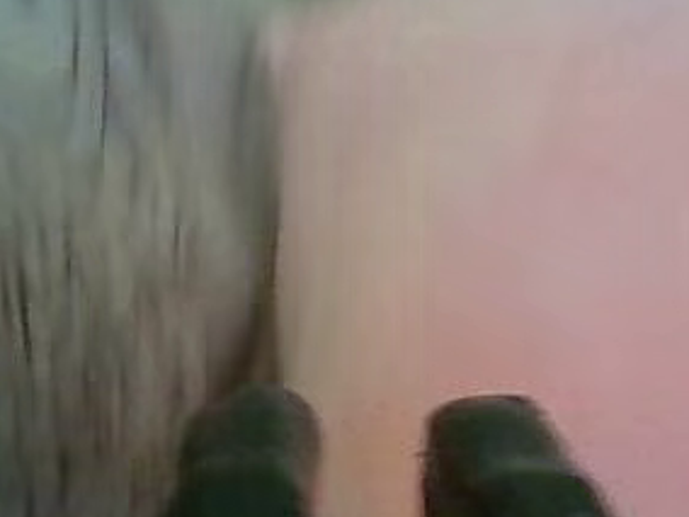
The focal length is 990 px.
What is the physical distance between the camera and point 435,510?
8.5 centimetres

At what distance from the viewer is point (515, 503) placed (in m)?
0.075

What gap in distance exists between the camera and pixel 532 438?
0.287 ft

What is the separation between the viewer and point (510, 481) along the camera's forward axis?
0.255ft
